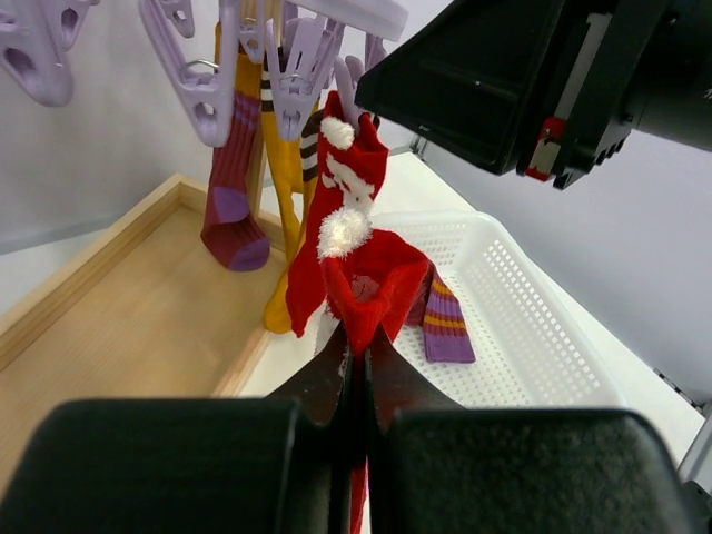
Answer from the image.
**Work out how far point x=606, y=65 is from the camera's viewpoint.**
11.5cm

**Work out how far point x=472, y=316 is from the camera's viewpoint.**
66.7cm

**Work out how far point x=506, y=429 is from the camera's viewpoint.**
3.3cm

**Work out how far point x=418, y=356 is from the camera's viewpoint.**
58.6cm

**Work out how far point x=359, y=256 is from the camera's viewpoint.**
14.4cm

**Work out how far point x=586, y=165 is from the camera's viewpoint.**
13.2cm

